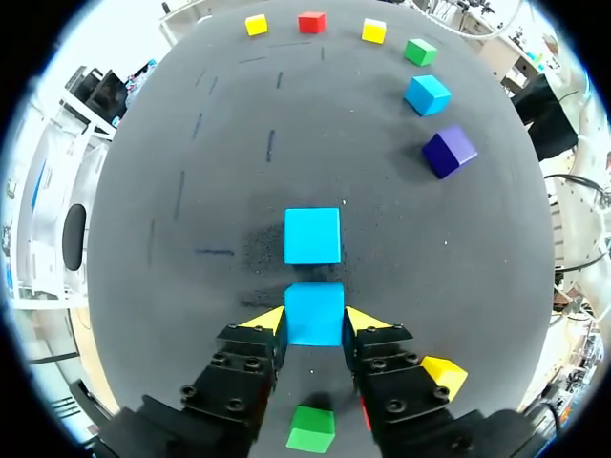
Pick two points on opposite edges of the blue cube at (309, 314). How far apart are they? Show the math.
Physical size ≈ 2.9 cm
Opposite edges: (285, 314), (343, 314)
Apparent size = 343 - 285 = 58 px
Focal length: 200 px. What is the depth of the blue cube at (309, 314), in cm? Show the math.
Distance from the camera = focal length * physical size / apparent size = 200 * 2.9 / 58 = 10.0 cm
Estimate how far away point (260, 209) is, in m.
0.14
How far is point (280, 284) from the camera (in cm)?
13.2
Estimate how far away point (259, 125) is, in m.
0.15
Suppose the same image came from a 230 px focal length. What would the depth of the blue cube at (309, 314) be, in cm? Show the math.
Distance from the camera = focal length * physical size / apparent size = 230 * 2.9 / 58 = 11.5 cm
